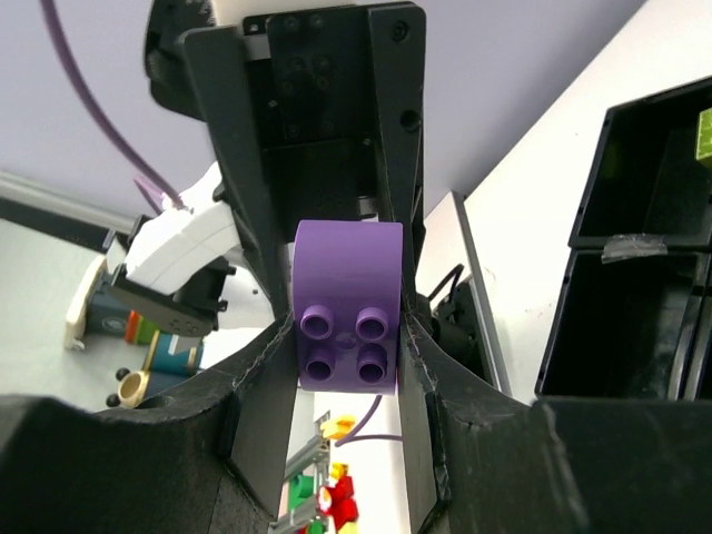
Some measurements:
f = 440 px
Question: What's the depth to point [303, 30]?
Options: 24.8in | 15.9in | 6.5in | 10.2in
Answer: 6.5in

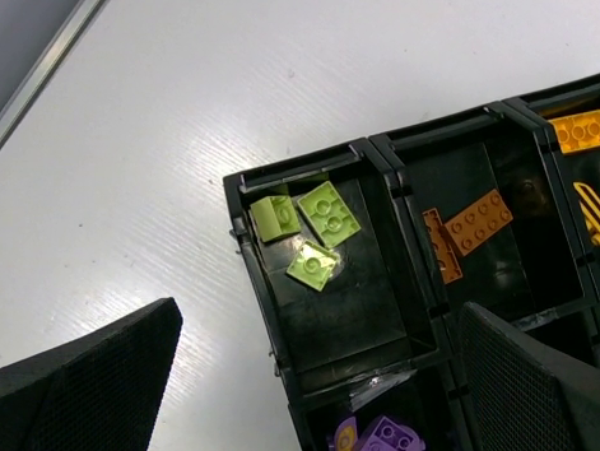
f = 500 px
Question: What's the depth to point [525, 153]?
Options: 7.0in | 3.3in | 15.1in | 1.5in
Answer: 15.1in

